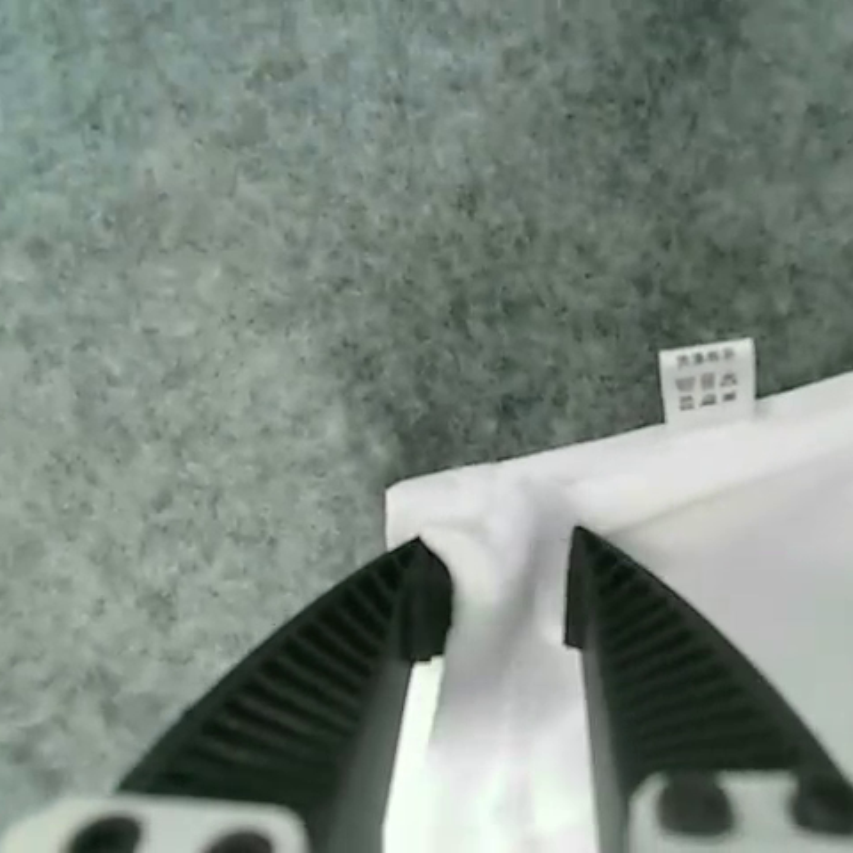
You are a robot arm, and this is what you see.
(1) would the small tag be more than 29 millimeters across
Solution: no
